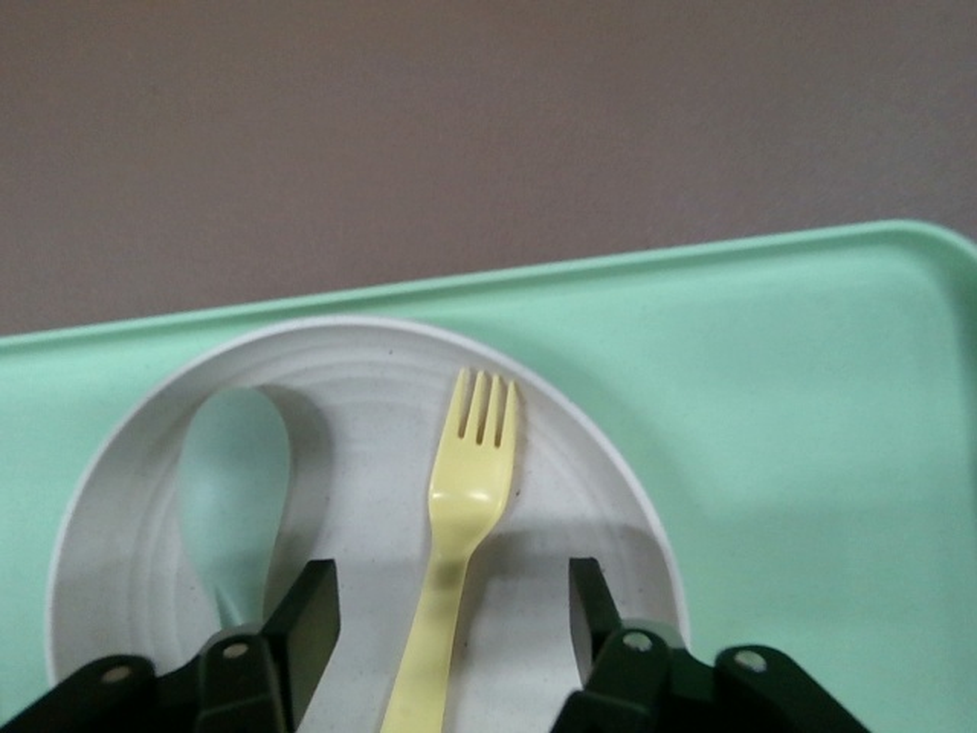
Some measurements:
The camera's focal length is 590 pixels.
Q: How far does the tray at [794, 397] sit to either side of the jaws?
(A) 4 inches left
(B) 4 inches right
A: (B)
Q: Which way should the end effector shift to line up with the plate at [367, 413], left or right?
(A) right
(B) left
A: (B)
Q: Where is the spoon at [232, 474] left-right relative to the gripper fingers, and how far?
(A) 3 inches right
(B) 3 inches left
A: (B)
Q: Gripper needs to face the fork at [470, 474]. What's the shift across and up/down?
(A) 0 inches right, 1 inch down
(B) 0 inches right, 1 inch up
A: (B)
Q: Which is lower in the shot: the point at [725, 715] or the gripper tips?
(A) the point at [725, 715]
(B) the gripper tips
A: (A)
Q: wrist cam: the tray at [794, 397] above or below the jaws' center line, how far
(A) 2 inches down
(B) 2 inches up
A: (B)
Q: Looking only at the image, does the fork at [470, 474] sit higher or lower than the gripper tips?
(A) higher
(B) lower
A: (A)
